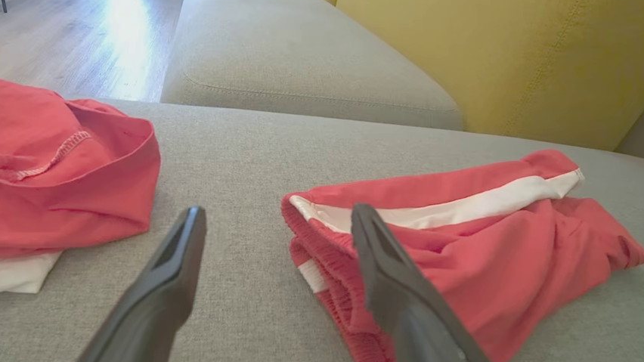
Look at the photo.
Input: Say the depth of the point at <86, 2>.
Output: ~209.5 cm
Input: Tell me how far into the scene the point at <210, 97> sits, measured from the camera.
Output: ~57.7 cm
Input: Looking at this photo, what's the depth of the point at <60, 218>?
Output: ~19.6 cm
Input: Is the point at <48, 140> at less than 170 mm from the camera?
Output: Nope
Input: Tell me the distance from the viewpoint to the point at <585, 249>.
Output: ~27.6 cm
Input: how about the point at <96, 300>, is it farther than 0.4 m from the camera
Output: Nope
